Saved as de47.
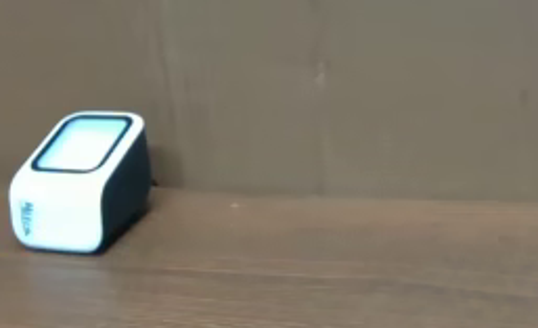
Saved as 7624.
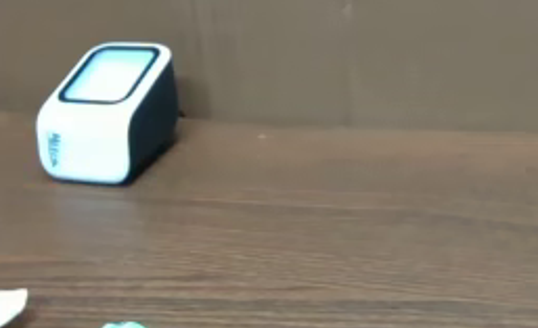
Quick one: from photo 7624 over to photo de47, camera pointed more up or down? up
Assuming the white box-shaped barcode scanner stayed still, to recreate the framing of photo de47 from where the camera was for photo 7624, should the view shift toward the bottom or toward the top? toward the top
